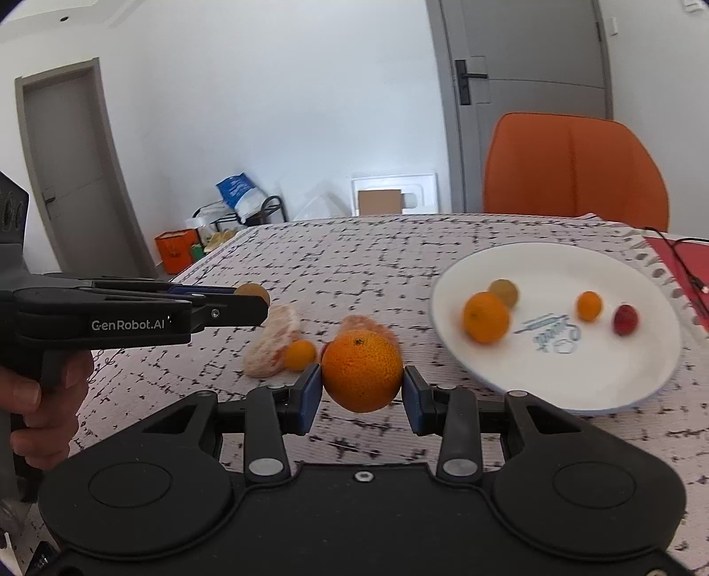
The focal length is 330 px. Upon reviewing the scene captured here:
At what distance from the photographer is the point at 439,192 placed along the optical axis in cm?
165.5

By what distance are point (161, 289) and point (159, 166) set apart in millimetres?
2599

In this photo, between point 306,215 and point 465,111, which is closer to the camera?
point 465,111

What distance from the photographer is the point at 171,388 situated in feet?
0.829

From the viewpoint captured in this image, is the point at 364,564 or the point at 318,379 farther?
the point at 318,379

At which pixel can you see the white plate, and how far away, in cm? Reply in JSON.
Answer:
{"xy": [621, 377], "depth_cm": 17.2}

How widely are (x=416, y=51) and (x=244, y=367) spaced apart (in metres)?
1.645

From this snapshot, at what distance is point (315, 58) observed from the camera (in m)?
1.433

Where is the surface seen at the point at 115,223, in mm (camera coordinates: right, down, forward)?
(-2008, -559, 2080)

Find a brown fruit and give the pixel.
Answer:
(504, 291)

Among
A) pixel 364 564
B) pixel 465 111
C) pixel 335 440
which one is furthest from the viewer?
pixel 465 111

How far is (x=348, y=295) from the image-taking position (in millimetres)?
332

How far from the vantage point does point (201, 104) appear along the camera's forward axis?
1.736m

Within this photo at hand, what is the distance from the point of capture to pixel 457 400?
0.087 metres

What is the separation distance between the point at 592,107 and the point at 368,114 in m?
1.165

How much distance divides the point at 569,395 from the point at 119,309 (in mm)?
248

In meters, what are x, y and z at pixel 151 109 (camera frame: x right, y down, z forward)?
(-1.599, -1.381, 1.830)

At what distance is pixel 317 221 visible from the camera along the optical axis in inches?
22.31

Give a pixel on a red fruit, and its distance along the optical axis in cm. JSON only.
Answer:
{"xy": [626, 320], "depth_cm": 19.8}

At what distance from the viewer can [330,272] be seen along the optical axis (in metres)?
0.379

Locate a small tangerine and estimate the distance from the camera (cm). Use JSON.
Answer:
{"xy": [588, 305], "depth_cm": 22.7}
